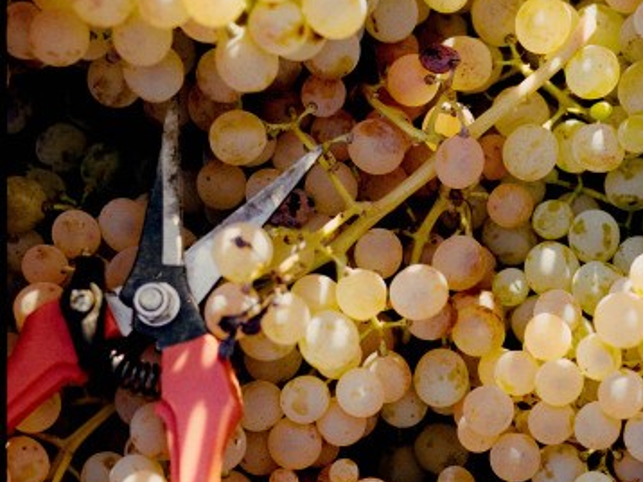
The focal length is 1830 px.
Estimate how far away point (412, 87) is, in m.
0.425
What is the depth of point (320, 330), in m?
0.410
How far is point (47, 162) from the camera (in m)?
0.436
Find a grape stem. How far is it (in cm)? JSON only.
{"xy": [473, 132], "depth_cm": 42.3}
